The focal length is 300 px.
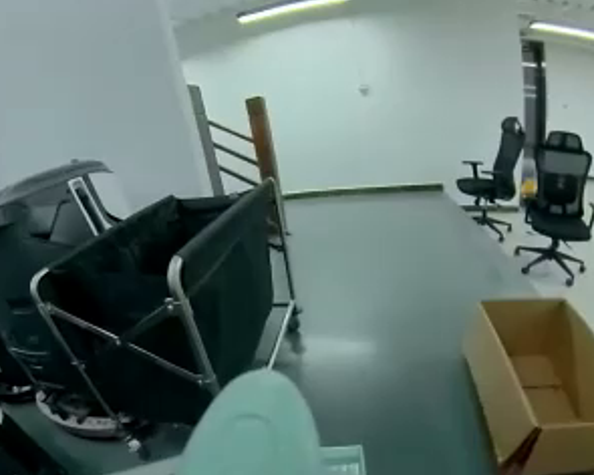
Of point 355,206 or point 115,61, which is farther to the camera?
point 355,206

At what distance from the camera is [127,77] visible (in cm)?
124.3

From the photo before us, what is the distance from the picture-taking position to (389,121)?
3.820 m

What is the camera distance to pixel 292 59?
3.711 metres

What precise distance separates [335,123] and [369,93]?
0.550 m

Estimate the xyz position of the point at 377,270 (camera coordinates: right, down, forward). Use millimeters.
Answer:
(560, 218, 2131)

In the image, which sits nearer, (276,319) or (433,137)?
(276,319)

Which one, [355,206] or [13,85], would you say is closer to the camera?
[13,85]

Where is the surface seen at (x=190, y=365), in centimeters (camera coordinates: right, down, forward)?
(-25.6, 30.9, 66.7)

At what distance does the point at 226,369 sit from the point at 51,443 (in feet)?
3.334

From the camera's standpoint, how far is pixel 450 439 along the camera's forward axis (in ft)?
2.964

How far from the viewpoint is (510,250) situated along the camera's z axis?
9.199ft

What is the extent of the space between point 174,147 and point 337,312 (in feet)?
3.971

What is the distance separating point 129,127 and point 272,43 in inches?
120.43

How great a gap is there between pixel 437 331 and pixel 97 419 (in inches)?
65.13

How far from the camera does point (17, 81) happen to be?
1238 millimetres

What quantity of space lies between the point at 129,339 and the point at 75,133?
1.278 m

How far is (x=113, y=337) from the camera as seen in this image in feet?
2.137

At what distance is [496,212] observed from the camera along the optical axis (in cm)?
365.1

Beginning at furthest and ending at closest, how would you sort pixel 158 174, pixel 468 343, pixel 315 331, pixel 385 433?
pixel 315 331
pixel 158 174
pixel 468 343
pixel 385 433

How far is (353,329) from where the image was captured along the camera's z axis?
1551 mm

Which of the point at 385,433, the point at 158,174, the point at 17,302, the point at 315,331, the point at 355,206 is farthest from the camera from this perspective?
the point at 355,206

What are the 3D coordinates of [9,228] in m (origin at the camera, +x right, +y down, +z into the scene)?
(-0.865, -0.075, 0.696)
